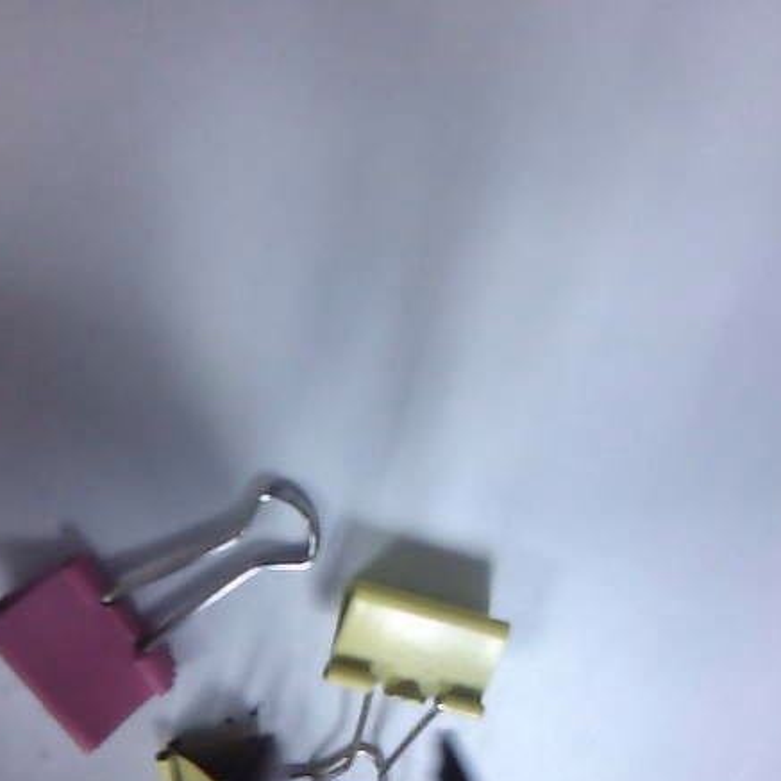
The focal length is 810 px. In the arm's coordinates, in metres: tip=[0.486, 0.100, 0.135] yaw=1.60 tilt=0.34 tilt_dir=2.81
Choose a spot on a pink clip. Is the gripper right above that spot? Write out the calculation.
Pink clip: pixel (81, 651)
Going straight down, the gripper lands at: (360, 623)
Offset right in the picture ≈ -0.043 m
Offset up in the picture ≈ -0.004 m
Picture right, in the arm's axes = (cos(yaw), sin(yaw)) = (cos(1.60), sin(1.60)) = (-0.029, 1.000)
Picture up, in the arm's axes = (-sin(yaw), cos(yaw)) = (-1.000, -0.029)
Move = offset right × picture right + offset up × picture up = -0.043 × (-0.029, 1.000) + (-0.004) × (-1.000, -0.029) = (0.005, -0.043) m
Goal = tip + move = (0.486, 0.100) + (0.005, -0.043) = (0.491, 0.057) m
Distance to move = √(0.005² + (-0.043)²) = 0.043 m
Lined up (within 0.02 m)? 0.043 ≥ 0.02, so no
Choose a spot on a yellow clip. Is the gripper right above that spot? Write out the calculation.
Yellow clip: pixel (417, 647)
Going straight down, the gripper lands at: (360, 623)
Offset right in the picture ≈ 0.009 m
Offset up in the picture ≈ -0.004 m
Picture right, in the arm's axes = (cos(yaw), sin(yaw)) = (cos(1.60), sin(1.60)) = (-0.029, 1.000)
Picture up, in the arm's axes = (-sin(yaw), cos(yaw)) = (-1.000, -0.029)
Move = offset right × picture right + offset up × picture up = 0.009 × (-0.029, 1.000) + (-0.004) × (-1.000, -0.029) = (0.004, 0.009) m
Goal = tip + move = (0.486, 0.100) + (0.004, 0.009) = (0.490, 0.109) m
Distance to move = √(0.004² + 0.009²) = 0.010 m
Lined up (within 0.02 m)? 0.010 < 0.02, so yes
